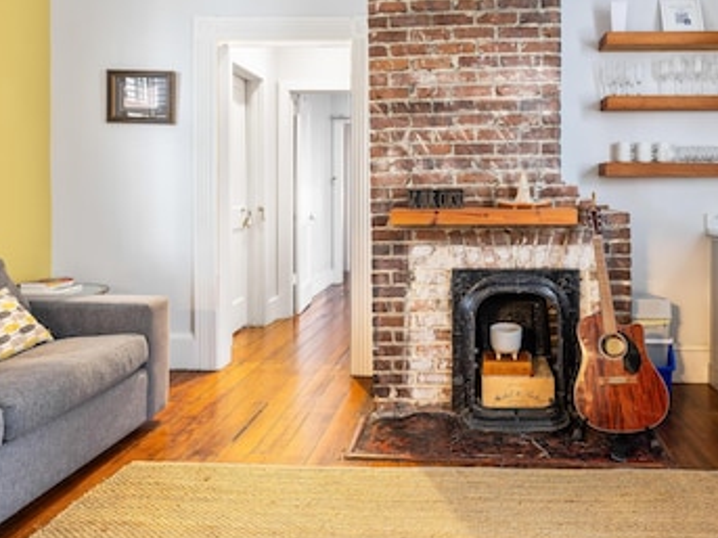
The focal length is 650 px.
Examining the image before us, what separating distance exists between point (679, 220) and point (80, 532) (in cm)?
316

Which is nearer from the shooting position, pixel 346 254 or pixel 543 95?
pixel 543 95

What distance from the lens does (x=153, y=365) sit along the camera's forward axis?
3201mm

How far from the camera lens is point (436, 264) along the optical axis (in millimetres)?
3107

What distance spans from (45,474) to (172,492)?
0.44m

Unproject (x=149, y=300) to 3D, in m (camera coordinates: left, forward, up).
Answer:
(0.95, 3.21, -0.13)

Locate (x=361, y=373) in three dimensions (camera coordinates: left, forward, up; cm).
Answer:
(-4, 391, -60)

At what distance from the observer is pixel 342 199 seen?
7703mm

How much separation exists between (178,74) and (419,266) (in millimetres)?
1962

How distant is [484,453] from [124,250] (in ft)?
8.30

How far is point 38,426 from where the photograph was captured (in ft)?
8.09

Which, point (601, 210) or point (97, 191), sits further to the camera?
point (97, 191)

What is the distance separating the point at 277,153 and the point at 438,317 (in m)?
2.78

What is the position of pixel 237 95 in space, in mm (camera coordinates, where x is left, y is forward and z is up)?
(876, 4865, 1301)

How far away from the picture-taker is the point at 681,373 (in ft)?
11.8

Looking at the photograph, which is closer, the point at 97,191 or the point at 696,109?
the point at 696,109

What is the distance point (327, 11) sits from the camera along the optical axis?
12.2 ft

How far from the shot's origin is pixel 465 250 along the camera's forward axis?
3.06m

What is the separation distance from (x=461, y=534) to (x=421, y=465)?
544 millimetres

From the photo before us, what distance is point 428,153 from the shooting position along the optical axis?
312 cm

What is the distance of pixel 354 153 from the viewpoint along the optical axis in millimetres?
3849

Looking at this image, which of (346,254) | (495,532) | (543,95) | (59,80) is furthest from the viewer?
(346,254)

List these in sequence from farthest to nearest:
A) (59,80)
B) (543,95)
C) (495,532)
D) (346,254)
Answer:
1. (346,254)
2. (59,80)
3. (543,95)
4. (495,532)
